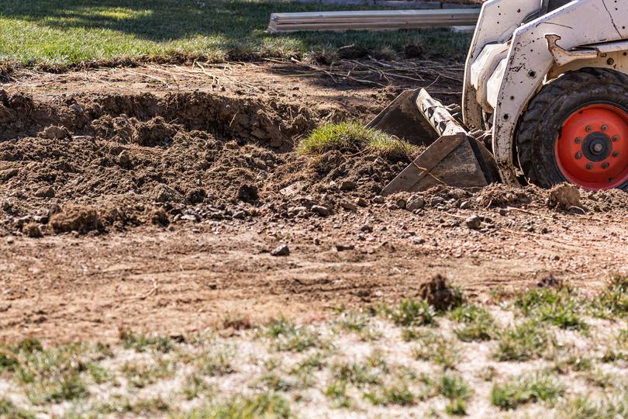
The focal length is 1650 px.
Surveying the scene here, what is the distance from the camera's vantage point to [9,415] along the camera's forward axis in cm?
663

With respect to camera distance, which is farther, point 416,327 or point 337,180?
point 337,180

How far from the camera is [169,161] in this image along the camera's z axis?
14.4m

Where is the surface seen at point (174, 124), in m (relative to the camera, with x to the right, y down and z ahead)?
(-1.39, -0.84, 16.45)

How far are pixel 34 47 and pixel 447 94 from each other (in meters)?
5.60

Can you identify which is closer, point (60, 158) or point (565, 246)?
point (565, 246)

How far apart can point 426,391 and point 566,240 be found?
418 cm

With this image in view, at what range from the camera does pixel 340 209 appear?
1239 cm

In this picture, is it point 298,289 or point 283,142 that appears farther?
point 283,142

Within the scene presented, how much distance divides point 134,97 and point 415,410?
34.7 ft

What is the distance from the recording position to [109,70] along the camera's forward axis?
19.8m

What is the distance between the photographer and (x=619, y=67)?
1300cm

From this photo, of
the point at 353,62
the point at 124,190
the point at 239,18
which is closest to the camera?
the point at 124,190

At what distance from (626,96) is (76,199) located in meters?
4.28

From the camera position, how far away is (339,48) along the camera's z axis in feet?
78.0

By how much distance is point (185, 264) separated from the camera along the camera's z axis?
10.0 metres

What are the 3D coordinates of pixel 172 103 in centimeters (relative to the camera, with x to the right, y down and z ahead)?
(-146, -109, 1702)

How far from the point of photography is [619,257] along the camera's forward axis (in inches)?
413

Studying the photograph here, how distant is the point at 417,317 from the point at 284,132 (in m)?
8.49

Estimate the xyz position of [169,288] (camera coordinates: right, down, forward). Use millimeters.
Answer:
(-817, 444, 9336)

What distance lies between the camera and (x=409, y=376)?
736 centimetres

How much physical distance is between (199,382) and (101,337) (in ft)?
3.48

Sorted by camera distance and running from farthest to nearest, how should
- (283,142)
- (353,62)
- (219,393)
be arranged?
1. (353,62)
2. (283,142)
3. (219,393)
